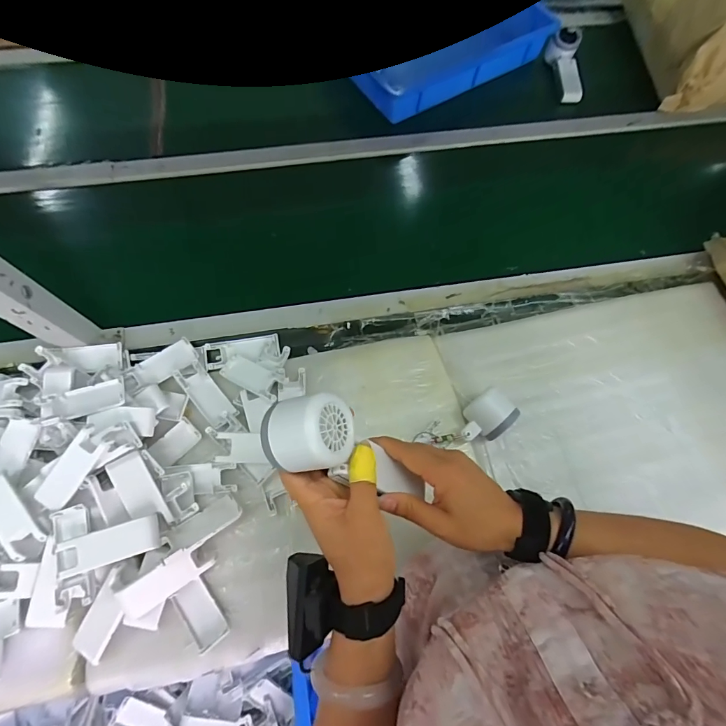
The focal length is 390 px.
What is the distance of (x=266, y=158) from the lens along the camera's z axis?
0.801 m

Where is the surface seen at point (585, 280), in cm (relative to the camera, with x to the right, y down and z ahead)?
(37.3, -13.8, 65.0)

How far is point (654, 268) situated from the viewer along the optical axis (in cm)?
65.1

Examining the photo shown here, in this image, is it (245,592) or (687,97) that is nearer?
(245,592)

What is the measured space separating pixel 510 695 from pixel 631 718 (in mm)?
58

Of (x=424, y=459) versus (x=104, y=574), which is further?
(x=104, y=574)

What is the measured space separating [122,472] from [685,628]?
0.533 meters

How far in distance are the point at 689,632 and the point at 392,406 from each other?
0.376 m

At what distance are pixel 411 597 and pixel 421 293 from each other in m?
0.429

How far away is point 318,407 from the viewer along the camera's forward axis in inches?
11.16

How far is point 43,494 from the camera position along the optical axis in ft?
1.502

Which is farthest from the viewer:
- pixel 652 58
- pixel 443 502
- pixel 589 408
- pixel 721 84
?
pixel 652 58

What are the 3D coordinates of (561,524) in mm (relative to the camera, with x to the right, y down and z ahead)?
(164, 132, 319)

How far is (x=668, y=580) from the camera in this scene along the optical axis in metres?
0.241

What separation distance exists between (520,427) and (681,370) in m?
0.258

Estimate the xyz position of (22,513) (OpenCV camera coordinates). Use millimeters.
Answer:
(-395, 174, 450)

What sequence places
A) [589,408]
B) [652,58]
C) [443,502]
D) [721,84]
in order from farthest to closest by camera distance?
[652,58] → [721,84] → [589,408] → [443,502]

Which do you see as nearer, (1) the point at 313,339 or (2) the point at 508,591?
(2) the point at 508,591

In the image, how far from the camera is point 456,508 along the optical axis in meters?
0.314

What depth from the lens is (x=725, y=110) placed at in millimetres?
804

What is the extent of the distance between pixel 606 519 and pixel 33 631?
0.613 meters

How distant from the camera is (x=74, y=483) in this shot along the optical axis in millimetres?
454

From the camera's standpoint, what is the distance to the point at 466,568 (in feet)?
1.243
